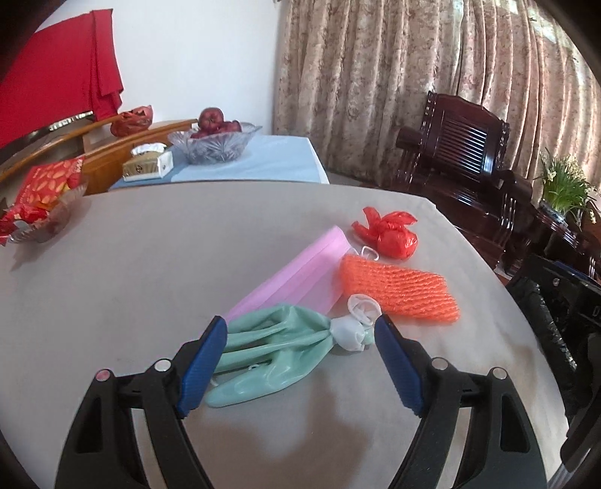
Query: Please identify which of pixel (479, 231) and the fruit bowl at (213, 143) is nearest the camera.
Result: fruit bowl at (213, 143)
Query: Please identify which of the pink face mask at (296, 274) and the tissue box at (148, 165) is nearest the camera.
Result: pink face mask
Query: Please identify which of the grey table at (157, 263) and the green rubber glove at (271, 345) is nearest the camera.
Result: green rubber glove
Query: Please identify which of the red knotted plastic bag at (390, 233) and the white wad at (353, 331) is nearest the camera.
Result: white wad
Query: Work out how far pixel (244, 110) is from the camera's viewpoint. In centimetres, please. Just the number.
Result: 188
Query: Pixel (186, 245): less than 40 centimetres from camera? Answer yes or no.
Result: yes
